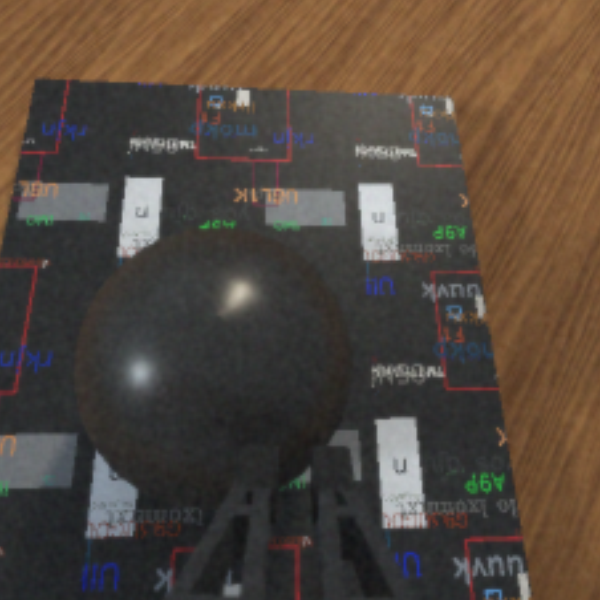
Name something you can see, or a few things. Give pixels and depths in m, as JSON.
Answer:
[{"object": "book", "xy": [110, 550], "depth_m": 0.173}, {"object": "ball", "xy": [211, 362], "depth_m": 0.124}]

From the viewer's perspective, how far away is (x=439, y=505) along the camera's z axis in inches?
7.27

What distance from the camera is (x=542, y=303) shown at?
225 mm

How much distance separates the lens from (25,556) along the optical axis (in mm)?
171

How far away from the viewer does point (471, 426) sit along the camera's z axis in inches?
7.58
